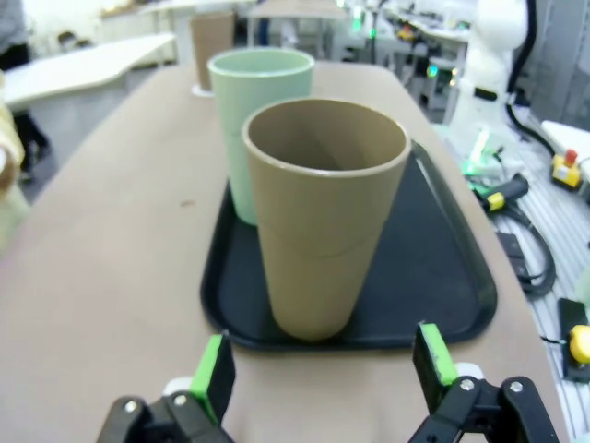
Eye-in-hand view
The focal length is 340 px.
**0.04 meters wide hole, the taupe cup located at (x=326, y=159) pass or not
Format: JSON**
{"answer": false}

**what depth is the taupe cup located at (x=326, y=159) at
Answer in m. Format: JSON**
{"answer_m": 0.218}

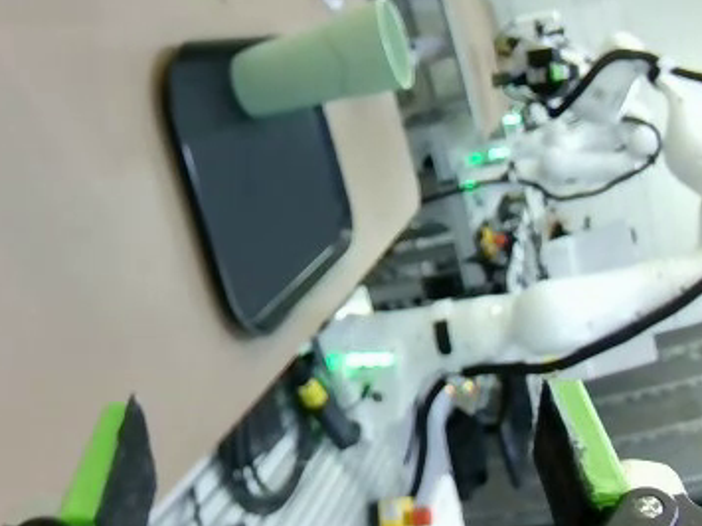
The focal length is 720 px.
**0.1 meters wide hole, the mint cup located at (x=351, y=58) pass or not
Format: JSON**
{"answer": true}

**what depth is the mint cup located at (x=351, y=58) at
Answer in m. Format: JSON**
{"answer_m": 0.636}

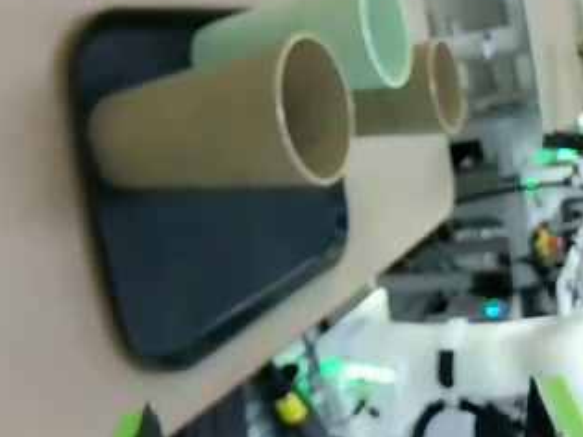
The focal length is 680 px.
**what depth is the green cup located at (x=354, y=17) at
Answer in m. Format: JSON**
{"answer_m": 0.449}

